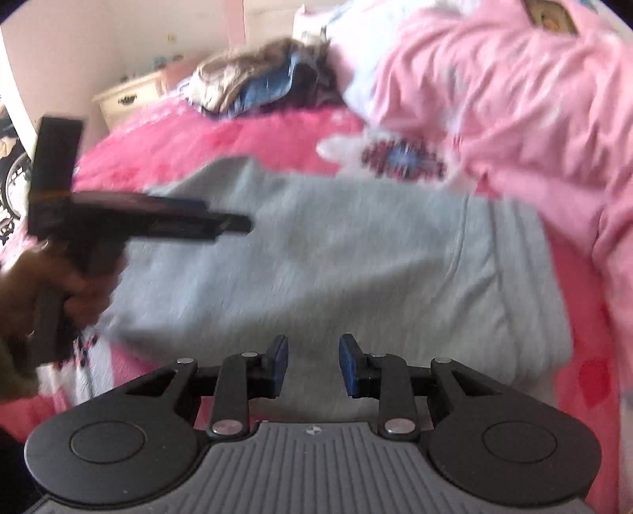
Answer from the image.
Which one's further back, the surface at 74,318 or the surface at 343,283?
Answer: the surface at 343,283
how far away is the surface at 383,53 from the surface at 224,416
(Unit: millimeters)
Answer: approximately 511 mm
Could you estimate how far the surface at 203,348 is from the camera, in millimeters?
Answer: approximately 213 mm
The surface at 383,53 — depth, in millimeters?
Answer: approximately 371 mm
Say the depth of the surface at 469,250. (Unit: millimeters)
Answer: approximately 218 mm
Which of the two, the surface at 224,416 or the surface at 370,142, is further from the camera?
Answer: the surface at 370,142
